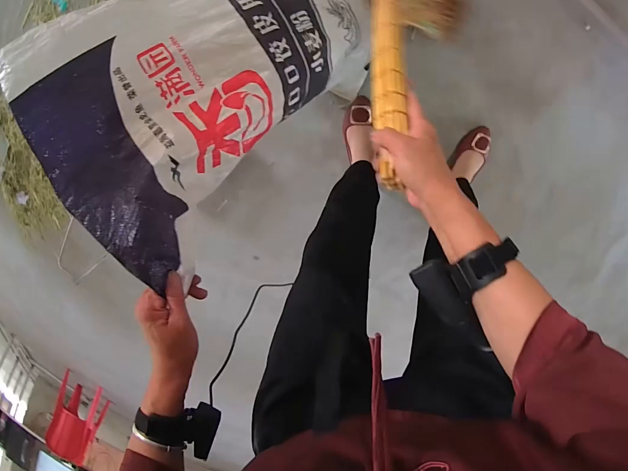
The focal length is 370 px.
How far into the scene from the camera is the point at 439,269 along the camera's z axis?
0.343m

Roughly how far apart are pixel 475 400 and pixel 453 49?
0.765 metres

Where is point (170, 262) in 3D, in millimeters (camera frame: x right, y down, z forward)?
(-159, 32, 381)

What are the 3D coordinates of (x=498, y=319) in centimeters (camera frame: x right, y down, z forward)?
(16.8, 8.4, 31.1)

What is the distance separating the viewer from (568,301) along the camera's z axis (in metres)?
1.268

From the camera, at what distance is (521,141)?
889mm

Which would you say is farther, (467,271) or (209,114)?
(209,114)

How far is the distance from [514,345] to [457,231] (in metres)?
0.127

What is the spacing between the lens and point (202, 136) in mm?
406

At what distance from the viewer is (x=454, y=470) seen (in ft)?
0.616

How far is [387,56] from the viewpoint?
43.1 cm

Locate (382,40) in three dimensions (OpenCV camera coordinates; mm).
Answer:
(82, -269, 454)

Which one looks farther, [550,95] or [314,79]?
[550,95]

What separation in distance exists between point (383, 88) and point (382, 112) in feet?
0.126

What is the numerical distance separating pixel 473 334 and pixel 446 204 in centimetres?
14.4

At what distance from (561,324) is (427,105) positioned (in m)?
0.701

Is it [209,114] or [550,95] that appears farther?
[550,95]

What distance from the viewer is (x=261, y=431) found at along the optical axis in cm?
46.6

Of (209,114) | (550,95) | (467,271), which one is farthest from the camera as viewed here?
(550,95)

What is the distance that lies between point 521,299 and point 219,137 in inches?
14.47

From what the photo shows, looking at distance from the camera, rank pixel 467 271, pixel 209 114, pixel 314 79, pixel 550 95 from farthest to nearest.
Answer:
pixel 550 95, pixel 314 79, pixel 209 114, pixel 467 271

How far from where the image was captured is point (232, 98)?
1.409 feet

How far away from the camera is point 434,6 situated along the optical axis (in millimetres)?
676
